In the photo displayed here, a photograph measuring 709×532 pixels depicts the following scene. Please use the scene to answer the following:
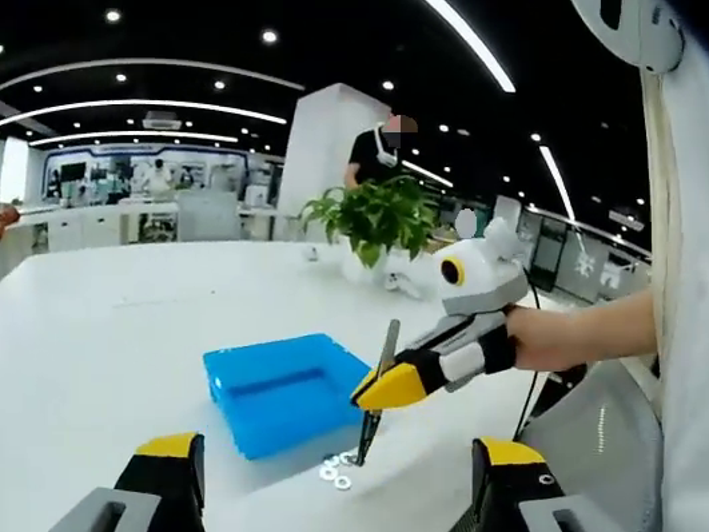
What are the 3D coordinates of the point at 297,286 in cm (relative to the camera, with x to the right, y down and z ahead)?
(-14.4, 5.1, 69.8)

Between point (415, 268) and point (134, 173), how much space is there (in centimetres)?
483.4

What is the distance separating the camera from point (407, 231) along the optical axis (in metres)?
0.740

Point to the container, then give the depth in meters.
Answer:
(281, 389), 0.304 meters

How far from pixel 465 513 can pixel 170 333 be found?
18.16 inches

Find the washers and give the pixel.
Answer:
(333,471)

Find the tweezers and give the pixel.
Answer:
[370,433]

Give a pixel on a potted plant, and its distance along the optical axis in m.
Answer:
[367,215], 0.728 m

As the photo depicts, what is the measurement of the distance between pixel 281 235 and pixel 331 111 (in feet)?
5.310

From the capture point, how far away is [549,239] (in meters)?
4.448

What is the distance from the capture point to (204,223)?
1572 millimetres

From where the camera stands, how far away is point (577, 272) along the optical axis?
4.010 metres

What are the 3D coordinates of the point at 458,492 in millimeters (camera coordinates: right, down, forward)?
(106, 213, 194)

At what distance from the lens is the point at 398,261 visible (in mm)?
1296

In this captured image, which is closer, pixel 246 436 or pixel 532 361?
pixel 246 436

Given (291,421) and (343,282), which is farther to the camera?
(343,282)

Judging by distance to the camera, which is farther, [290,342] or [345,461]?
[290,342]

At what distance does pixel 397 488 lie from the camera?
19.7 centimetres

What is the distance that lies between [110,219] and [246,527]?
260.5 centimetres

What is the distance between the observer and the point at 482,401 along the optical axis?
1.162ft

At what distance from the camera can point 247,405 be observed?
10.37 inches
